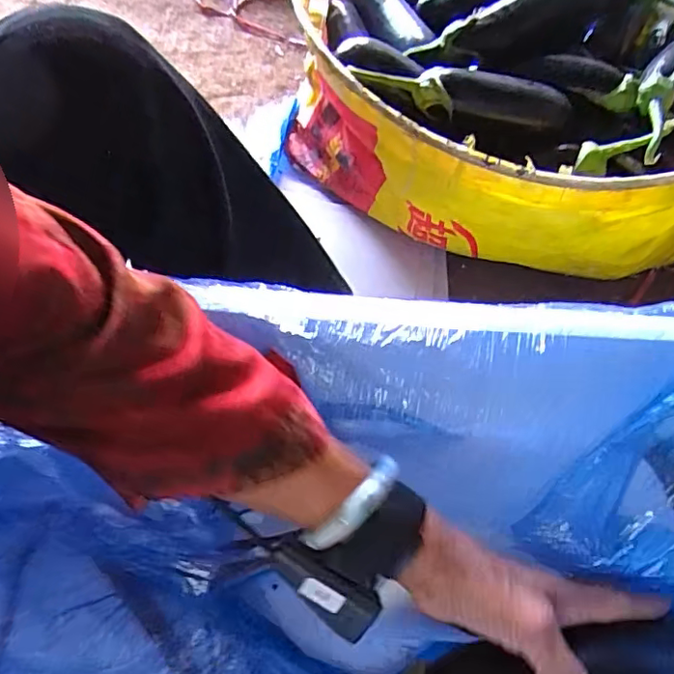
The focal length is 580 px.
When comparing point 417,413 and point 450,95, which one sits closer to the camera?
point 417,413

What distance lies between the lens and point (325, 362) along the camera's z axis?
0.325 metres

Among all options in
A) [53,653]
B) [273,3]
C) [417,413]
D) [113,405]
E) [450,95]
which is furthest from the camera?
[273,3]

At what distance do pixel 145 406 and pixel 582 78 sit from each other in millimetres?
654

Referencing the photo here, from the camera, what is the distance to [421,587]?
1.045ft

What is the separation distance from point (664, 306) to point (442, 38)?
50.0 centimetres

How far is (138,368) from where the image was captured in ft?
0.827

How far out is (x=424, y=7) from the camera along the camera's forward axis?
2.654 ft

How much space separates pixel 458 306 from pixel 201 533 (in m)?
0.258

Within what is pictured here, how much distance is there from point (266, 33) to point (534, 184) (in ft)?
2.086

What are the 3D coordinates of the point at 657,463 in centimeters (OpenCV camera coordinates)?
(19.7, 7.8, 34.1)

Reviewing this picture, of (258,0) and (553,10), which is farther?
(258,0)

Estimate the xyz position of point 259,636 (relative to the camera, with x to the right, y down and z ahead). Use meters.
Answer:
(-0.057, 0.221, 0.426)

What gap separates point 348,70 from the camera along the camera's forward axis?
0.623 metres

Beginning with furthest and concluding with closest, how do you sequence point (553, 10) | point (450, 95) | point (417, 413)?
point (553, 10)
point (450, 95)
point (417, 413)

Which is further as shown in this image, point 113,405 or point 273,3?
point 273,3

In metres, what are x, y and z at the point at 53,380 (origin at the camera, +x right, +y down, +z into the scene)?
(-0.111, 0.018, 0.236)

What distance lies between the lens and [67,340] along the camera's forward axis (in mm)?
233

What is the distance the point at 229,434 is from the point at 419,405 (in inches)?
4.71

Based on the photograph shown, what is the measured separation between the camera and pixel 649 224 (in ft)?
2.065

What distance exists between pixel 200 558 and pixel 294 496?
17.9cm

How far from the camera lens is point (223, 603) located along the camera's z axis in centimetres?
43.3

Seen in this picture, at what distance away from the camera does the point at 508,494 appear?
36.2 cm
